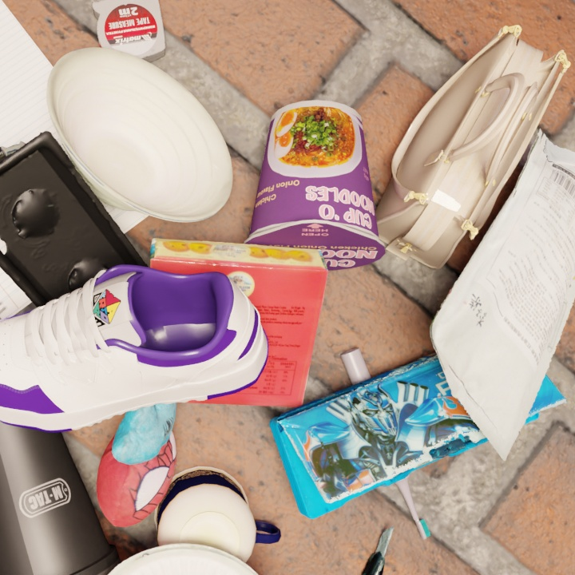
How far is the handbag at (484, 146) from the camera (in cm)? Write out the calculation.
Opposite edges: (519, 25), (392, 252)
Actual size parallel to the image plane ~ 21.5 cm
Size in pixels = sqrt((519 - 392)**2 + (252 - 25)**2) = 260 px
Focal length ~ 730 px
Depth = focal length * actual size / size in pixels = 730 * 21.5 / 260 = 60.4 cm
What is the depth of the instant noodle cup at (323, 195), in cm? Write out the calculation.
Opposite edges: (329, 101), (329, 269)
Actual size parallel to the image plane ~ 14.5 cm
Size in pixels = 269 - 101 = 168 px
Depth = focal length * actual size / size in pixels = 730 * 14.5 / 168 = 63.0 cm
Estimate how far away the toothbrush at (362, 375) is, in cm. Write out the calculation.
Opposite edges: (348, 349), (424, 539)
Actual size parallel to the image plane ~ 19.0 cm
Size in pixels = sqrt((424 - 348)**2 + (539 - 349)**2) = 205 px
Depth = focal length * actual size / size in pixels = 730 * 19.0 / 205 = 67.7 cm
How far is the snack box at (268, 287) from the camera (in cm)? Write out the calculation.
Opposite edges: (150, 266), (325, 266)
Actual size parallel to the image plane ~ 14.9 cm
Size in pixels = 325 - 150 = 175 px
Depth = focal length * actual size / size in pixels = 730 * 14.9 / 175 = 62.2 cm
